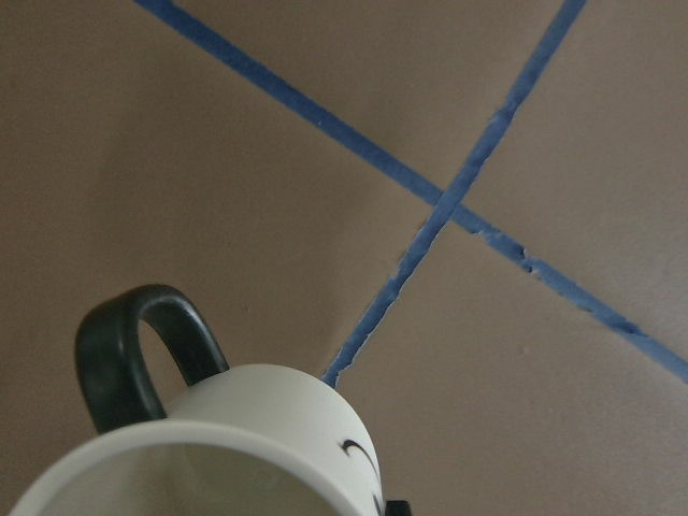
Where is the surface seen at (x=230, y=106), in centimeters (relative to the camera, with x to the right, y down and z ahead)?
(-5.1, -6.9, 22.4)

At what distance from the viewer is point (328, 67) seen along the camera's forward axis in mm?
223

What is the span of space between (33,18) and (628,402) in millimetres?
334

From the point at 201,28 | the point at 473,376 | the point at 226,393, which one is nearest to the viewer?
the point at 226,393

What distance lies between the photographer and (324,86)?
224mm

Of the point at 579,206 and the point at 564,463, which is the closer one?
the point at 579,206

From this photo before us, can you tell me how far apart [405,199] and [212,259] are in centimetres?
9.5

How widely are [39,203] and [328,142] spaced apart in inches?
5.29

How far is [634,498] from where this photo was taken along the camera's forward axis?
0.26 metres

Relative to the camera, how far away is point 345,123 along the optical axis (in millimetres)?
227

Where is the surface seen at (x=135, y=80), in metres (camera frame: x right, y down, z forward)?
(-0.092, -0.080, 0.221)

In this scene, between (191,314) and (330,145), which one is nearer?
(191,314)

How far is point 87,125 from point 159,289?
0.14 meters

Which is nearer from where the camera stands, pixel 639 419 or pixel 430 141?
pixel 430 141

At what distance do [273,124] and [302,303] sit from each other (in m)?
0.08

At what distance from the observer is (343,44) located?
22.2 centimetres

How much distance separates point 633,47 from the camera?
0.23m

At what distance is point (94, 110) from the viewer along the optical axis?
0.22m

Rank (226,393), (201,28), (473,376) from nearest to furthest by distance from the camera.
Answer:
(226,393), (201,28), (473,376)

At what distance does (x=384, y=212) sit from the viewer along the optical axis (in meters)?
0.23

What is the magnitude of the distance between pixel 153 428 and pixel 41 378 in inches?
6.88

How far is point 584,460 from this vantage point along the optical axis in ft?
0.85

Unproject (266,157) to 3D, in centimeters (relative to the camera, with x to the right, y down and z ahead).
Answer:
(-3.6, -4.7, 22.8)
